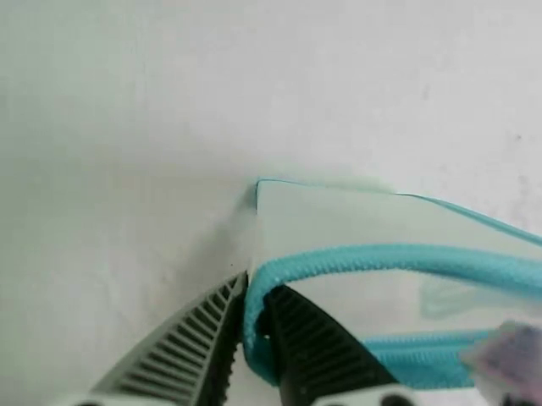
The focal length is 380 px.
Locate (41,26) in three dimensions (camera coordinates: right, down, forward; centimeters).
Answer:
(-14.8, -11.4, 25.7)

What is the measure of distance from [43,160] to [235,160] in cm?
13.0

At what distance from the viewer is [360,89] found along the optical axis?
277 millimetres

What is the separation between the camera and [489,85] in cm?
28.4

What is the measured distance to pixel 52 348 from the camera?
274mm

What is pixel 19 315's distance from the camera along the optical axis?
0.888 ft

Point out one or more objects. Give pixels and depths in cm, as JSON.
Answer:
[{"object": "pouch", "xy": [356, 216], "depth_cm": 23.9}]

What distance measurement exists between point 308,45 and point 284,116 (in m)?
0.052

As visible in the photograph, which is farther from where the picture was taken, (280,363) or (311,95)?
(311,95)

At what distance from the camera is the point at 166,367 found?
0.292ft

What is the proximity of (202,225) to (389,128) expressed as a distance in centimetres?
15.2

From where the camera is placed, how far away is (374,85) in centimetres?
27.8

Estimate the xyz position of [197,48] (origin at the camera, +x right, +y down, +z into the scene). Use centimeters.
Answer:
(-4.4, -10.3, 26.6)

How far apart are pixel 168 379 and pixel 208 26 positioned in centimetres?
24.0

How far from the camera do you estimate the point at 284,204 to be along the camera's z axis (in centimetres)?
24.1

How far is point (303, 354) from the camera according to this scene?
9.2 centimetres

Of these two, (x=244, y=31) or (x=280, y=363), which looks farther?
(x=244, y=31)

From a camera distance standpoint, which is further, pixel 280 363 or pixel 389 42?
pixel 389 42
